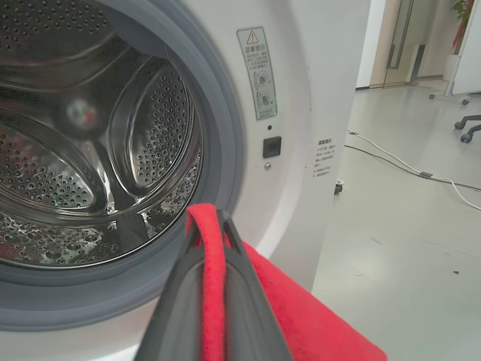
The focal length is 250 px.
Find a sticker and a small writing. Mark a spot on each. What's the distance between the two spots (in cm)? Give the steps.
Sticker: pixel (259, 72), depth: about 20.0 cm
Small writing: pixel (325, 158), depth: about 26.5 cm
Offset across the image: about 10.3 cm
Depth offset = 26.5 - 20.0 = 6.5 cm
Straight-line distance = sqrt(offset across the image^2 + depth offset^2) = sqrt(10.3^2 + 6.5^2) = 12.2 cm
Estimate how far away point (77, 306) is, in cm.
24.0
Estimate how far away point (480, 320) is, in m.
0.52
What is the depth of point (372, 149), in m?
1.36
